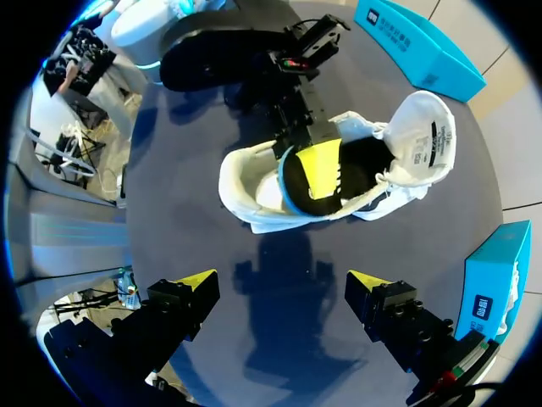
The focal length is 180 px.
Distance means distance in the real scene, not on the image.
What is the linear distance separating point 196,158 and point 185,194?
57 mm

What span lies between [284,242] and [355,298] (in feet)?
0.47

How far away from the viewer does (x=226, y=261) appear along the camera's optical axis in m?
0.23

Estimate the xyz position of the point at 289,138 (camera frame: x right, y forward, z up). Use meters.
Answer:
(0.004, 0.116, 0.048)

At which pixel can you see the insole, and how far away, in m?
[298,188], 0.118 m

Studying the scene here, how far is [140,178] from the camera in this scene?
24.4 centimetres

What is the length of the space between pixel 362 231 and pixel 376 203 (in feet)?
0.19

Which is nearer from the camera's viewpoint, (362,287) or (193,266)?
(362,287)

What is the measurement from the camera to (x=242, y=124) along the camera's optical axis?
249 millimetres

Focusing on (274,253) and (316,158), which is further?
(274,253)

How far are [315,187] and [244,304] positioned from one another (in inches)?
7.63

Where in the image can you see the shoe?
(255, 182)

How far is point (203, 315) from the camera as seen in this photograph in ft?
0.25

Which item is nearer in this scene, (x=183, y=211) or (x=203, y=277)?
(x=203, y=277)

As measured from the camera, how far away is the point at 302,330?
0.21 metres

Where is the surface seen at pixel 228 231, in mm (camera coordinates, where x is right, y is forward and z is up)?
(-73, 231, -30)

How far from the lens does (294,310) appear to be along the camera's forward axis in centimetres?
21.6

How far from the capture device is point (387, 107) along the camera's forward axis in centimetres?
25.0

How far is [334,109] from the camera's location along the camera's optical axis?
250 mm
